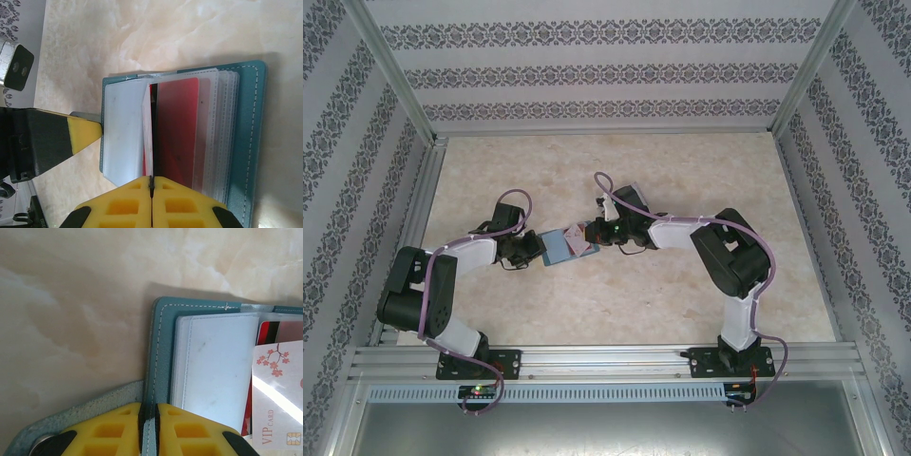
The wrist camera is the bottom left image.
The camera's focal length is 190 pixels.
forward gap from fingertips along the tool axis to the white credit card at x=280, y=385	0.030 meters
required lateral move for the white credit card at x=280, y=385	Right
